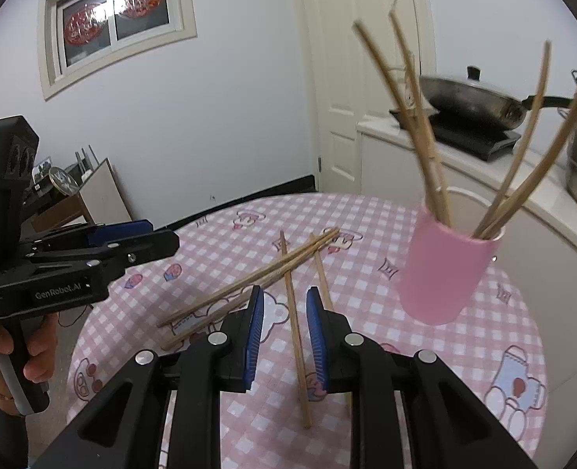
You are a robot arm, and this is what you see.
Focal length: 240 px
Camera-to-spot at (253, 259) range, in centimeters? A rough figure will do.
I'd estimate 29 centimetres.

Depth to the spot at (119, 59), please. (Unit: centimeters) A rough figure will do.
I'd estimate 82 centimetres.

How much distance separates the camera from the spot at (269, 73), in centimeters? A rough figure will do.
The spot at (269, 73) sits about 124 centimetres away.

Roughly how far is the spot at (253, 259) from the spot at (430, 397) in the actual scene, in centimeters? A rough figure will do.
roughly 26 centimetres

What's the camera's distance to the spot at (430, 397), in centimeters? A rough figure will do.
5 centimetres, roughly.

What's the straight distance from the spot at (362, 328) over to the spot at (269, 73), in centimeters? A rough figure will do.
Best guess: 149 centimetres.

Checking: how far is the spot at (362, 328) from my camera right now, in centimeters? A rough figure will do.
Its depth is about 20 centimetres.

